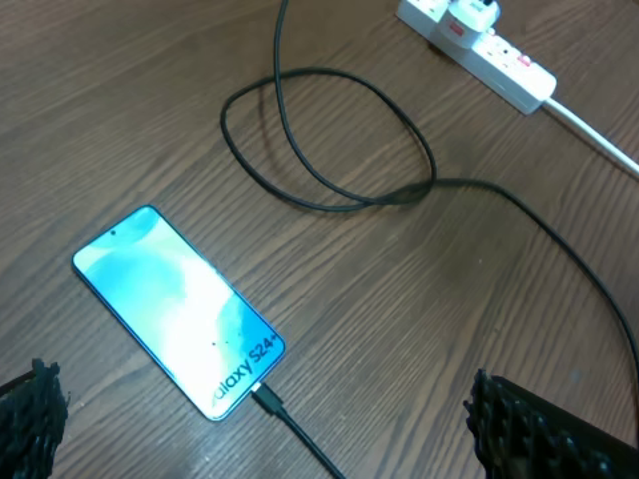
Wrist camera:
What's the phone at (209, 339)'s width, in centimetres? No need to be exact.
7 centimetres.
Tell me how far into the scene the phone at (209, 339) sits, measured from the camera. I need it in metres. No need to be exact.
0.31 metres.
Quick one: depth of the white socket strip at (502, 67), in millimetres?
492 millimetres.
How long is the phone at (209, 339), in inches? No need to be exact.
6 inches.
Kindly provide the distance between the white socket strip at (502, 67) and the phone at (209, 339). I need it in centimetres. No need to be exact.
45 centimetres.
